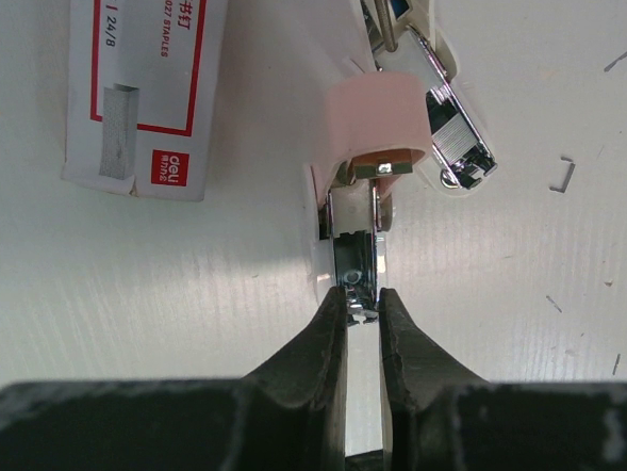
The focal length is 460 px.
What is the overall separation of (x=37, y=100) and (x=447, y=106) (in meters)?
0.122

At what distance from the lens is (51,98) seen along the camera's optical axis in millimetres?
145

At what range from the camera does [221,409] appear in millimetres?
35

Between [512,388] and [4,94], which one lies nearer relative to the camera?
[512,388]

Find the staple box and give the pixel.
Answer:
(145, 82)

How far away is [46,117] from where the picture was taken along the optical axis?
14.7cm

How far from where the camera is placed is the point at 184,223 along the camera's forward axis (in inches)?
6.41

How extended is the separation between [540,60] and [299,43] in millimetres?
85

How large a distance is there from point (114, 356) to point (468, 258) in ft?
0.459

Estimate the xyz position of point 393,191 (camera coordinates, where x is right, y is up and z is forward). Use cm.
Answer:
(2.9, 1.6, 16.7)

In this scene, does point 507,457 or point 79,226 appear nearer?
point 507,457

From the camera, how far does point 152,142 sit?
13.8 centimetres

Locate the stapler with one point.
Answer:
(385, 126)

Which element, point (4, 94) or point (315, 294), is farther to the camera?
point (315, 294)

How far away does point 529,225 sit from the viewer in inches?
7.01

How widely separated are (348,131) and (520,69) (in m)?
0.096

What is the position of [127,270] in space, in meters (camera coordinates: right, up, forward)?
(-0.063, -0.012, 0.166)

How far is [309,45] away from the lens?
0.483ft

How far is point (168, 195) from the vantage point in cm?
14.4
